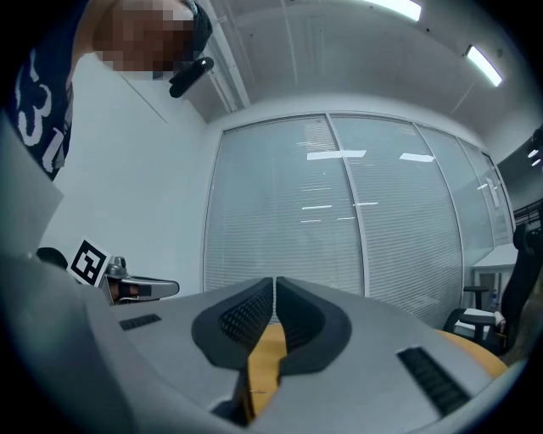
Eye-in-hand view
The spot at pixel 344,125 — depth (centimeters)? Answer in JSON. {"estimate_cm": 93}
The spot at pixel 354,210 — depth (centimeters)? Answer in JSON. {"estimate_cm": 74}
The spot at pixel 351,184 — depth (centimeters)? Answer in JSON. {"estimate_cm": 77}
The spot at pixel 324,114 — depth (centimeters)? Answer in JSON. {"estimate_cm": 99}
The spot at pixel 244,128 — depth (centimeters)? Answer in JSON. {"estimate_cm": 113}
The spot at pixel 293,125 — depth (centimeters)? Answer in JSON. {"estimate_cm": 103}
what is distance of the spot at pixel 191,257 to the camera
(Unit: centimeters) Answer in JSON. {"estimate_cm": 82}
